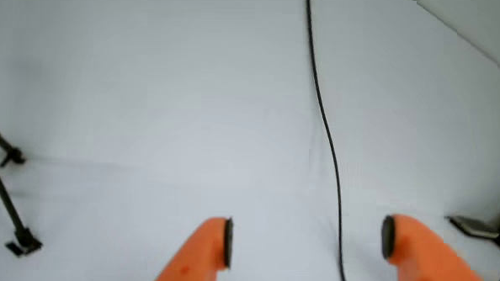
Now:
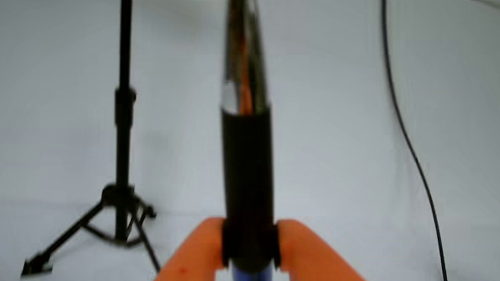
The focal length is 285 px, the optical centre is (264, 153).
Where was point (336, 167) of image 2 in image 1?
[252, 130]
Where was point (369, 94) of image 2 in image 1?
[293, 56]
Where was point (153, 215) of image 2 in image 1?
[21, 161]
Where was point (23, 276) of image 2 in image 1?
out of view
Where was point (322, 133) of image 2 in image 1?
[242, 89]
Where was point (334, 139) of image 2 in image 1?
[254, 98]
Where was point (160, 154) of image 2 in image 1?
[34, 82]
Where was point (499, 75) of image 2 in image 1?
[408, 61]
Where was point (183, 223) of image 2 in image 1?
[62, 173]
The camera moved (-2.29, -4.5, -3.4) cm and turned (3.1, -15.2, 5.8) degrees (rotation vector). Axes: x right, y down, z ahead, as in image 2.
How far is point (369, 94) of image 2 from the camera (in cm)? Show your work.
In image 1: (293, 56)
Lens distortion: small
Without the rotation = (293, 56) rotated by (-3.1, 15.2, -5.8) degrees = (362, 61)
Disparity in y = 61 - 94 = -33 px
Pixels from centre = 61 - 153 = -92 px
Depth = (focal length * move down - pixels from centre * move ahead) / disparity = (285 * (-4.5) - (-92) * (-3.4)) / (-33) = (-1282.5 - 312.8) / (-33) = -1595.3 / (-33) = 48.3 cm
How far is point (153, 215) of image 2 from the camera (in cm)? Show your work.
In image 1: (21, 161)
Lens distortion: small
Without the rotation = (21, 161) rotated by (-3.1, 15.2, -5.8) degrees = (131, 191)
Disparity in y = 191 - 215 = -24 px
Pixels from centre = 191 - 153 = 38 px
Depth = (focal length * move down - pixels from centre * move ahead) / disparity = (285 * (-4.5) - 38 * (-3.4)) / (-24) = (-1282.5 - (-129.2)) / (-24) = -1153.3 / (-24) = 48.1 cm
